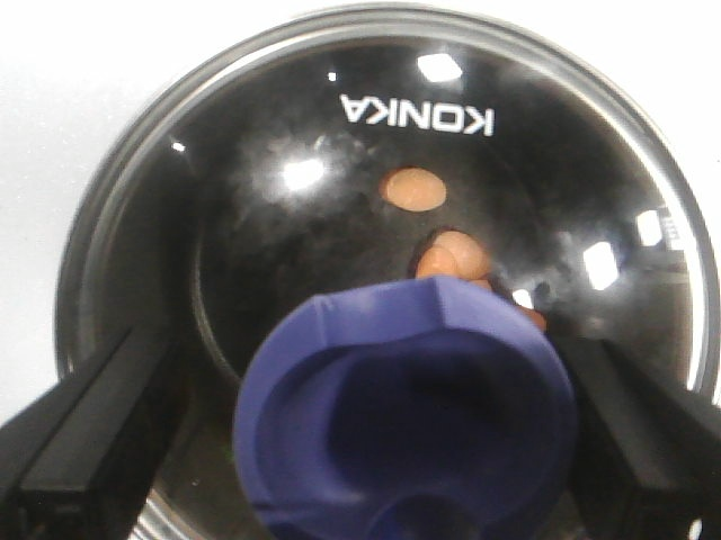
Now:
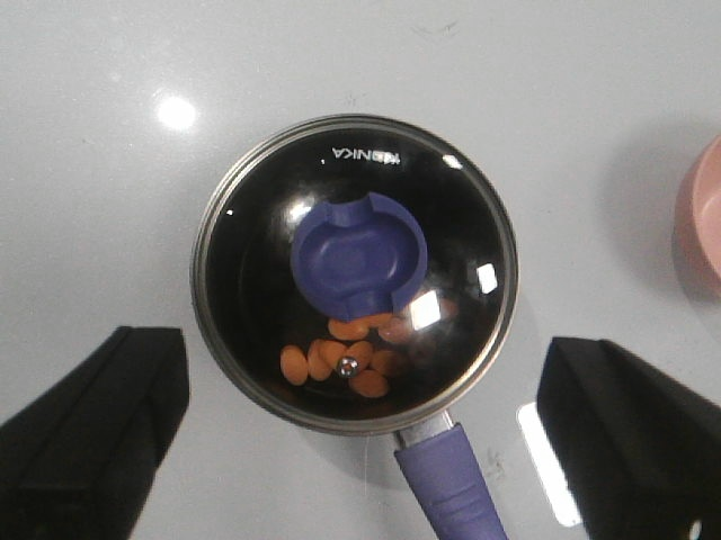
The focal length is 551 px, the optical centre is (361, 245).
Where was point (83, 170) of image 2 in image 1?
out of view
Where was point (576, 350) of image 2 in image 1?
on the gripper
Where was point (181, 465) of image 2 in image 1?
hidden
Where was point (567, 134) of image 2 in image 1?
out of view
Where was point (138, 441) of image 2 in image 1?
on the gripper
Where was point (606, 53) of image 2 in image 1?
out of view
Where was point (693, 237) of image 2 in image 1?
out of view
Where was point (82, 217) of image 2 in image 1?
out of view
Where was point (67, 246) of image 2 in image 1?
out of view
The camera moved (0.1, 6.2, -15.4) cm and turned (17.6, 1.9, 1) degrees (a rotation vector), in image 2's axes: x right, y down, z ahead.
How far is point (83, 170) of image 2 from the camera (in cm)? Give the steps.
Same point in image 1: out of view, so can't triangulate
Estimated depth ~ 39.2 cm
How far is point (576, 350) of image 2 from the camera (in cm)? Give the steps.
Same point in image 1: it moves with the camera, so can't triangulate
Estimated depth ~ 10.2 cm
